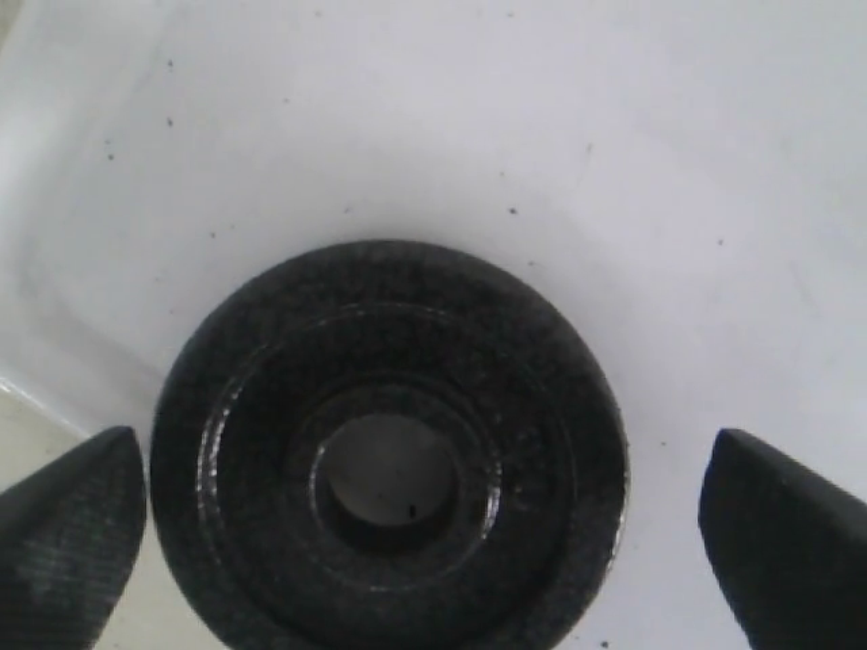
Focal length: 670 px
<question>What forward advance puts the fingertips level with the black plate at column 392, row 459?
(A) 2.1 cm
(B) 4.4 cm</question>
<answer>(A) 2.1 cm</answer>
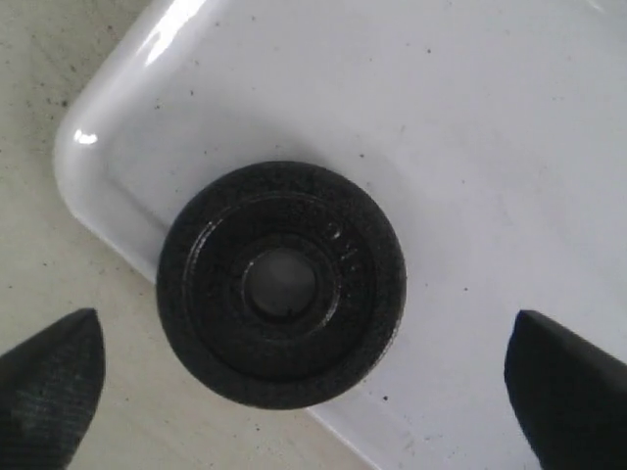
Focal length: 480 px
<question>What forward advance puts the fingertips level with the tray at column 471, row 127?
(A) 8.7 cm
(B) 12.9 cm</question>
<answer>(A) 8.7 cm</answer>
